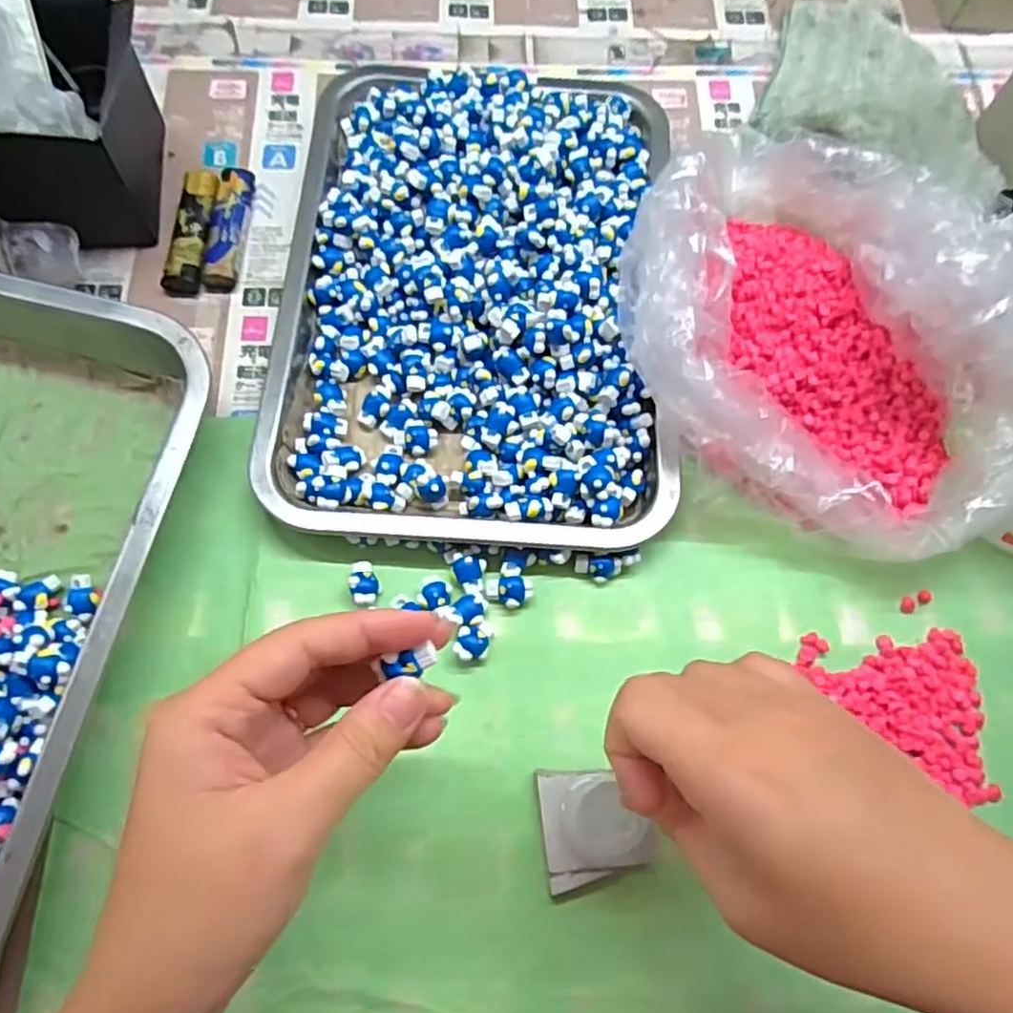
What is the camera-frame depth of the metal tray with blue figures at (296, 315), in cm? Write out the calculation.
Edge pixels: (421, 69), (421, 541)
Physical size across the view ~ 25.6 cm
Apparent size = 541 - 69 = 472 px
Focal length ~ 680 px
Distance = focal length * physical size / apparent size = 680 * 25.6 / 472 = 36.9 cm
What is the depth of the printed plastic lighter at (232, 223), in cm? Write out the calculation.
Edge pixels: (240, 168), (215, 293)
Physical size across the view ~ 7.4 cm
Apparent size = sqrt((240 - 215)**2 + (293 - 168)**2) = 127 px
Distance = focal length * physical size / apparent size = 680 * 7.4 / 127 = 39.6 cm
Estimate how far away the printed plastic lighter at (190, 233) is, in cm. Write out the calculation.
Edge pixels: (201, 168), (178, 297)
Physical size across the view ~ 7.7 cm
Apparent size = sqrt((201 - 178)**2 + (297 - 168)**2) = 131 px
Distance = focal length * physical size / apparent size = 680 * 7.7 / 131 = 40.0 cm
